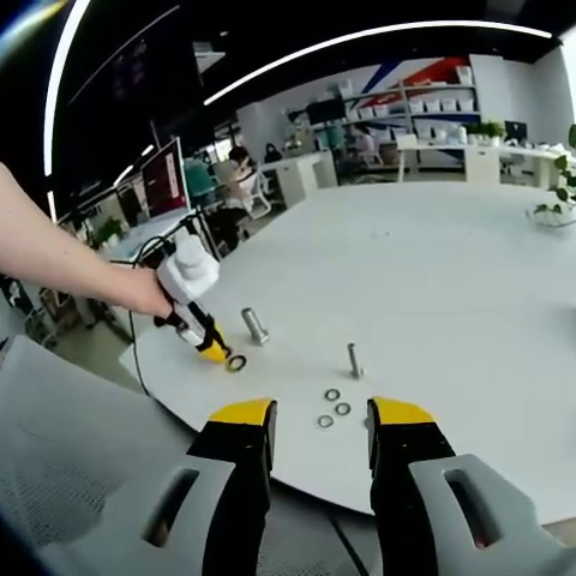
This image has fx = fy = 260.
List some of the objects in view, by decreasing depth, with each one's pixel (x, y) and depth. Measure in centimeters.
1. computer monitor: [333, 109]; 360.7 cm
2. green potted plant: [111, 231]; 284.1 cm
3. green potted plant: [474, 131]; 237.7 cm
4. green potted plant: [496, 131]; 211.2 cm
5. computer monitor: [163, 177]; 72.6 cm
6. metal bolt: [259, 335]; 40.4 cm
7. metal ring: [235, 363]; 39.0 cm
8. metal ring: [324, 421]; 27.2 cm

